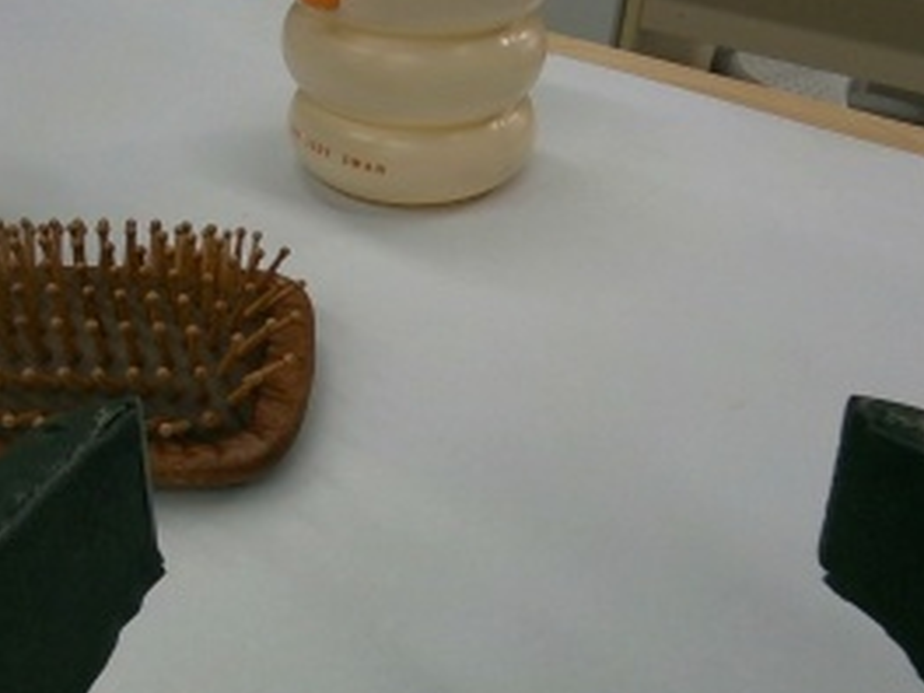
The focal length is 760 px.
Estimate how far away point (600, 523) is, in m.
0.189
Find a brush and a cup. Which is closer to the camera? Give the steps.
Brush: pixel (47, 358), depth ≈ 20.1 cm
Cup: pixel (414, 82), depth ≈ 26.4 cm
Depths: 20.1 < 26.4
Answer: brush
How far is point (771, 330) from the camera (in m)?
0.249
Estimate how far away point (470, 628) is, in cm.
16.7
